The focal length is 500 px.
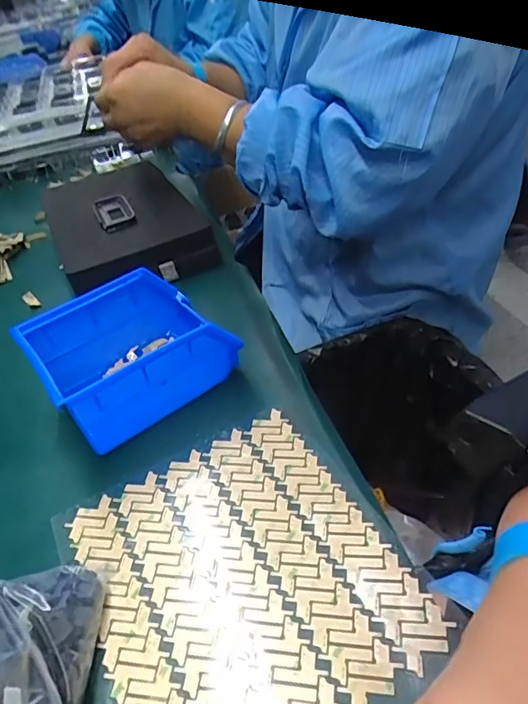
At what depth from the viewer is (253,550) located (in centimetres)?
30.3

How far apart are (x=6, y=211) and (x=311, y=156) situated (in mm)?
622

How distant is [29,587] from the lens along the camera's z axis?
10.41 inches

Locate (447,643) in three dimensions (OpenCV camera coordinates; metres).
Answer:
(0.091, 0.145, 0.249)

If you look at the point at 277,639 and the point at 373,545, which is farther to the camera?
the point at 373,545

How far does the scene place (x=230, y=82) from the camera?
679mm

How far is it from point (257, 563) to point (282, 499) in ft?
0.145

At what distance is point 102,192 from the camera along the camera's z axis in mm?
621

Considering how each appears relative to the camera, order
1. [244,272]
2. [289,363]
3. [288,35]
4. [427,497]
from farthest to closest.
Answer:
[427,497] → [288,35] → [244,272] → [289,363]

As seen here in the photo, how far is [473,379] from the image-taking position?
0.558 meters

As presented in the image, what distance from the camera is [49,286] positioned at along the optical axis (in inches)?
21.93

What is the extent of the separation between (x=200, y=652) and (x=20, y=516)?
16.2 centimetres

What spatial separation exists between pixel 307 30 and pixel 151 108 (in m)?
0.212

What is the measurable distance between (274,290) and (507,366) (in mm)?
952

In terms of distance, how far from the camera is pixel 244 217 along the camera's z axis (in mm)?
1297

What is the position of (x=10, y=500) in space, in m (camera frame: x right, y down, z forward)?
(-0.179, 0.105, 0.353)

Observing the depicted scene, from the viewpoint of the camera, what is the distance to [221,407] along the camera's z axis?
15.56 inches

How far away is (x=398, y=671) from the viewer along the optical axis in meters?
0.245

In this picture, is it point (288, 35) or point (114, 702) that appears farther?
point (288, 35)

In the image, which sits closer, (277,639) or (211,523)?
(277,639)

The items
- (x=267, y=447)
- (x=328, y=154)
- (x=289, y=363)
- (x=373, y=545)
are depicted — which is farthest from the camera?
(x=328, y=154)

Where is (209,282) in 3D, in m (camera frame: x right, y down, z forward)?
(-0.058, -0.075, 0.536)

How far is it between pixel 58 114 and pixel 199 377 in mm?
623
